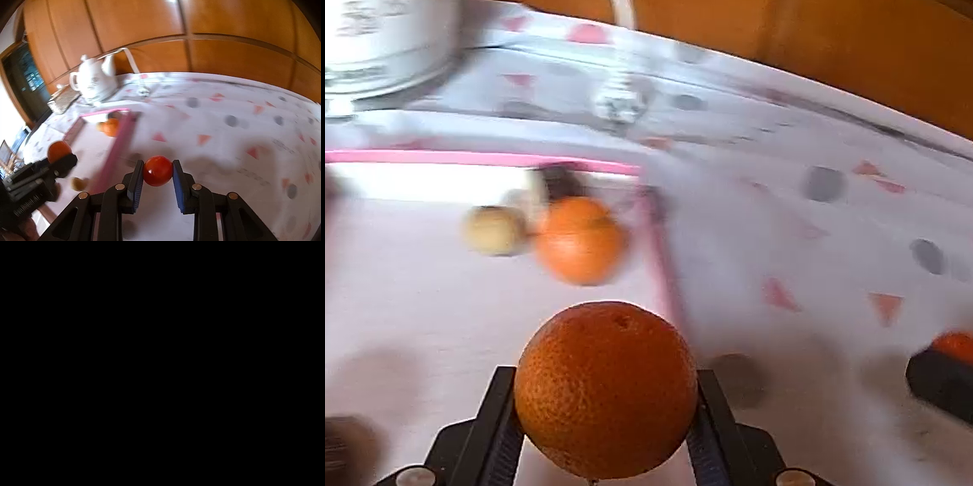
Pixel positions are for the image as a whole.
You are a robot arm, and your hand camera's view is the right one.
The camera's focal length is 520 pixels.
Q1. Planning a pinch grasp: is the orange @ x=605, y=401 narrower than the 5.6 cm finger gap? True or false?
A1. true

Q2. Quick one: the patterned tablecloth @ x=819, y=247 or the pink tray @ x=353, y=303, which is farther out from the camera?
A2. the patterned tablecloth

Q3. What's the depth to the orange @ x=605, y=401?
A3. 9.4 cm

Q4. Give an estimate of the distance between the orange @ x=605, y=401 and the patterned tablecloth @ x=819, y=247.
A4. 25.1 cm

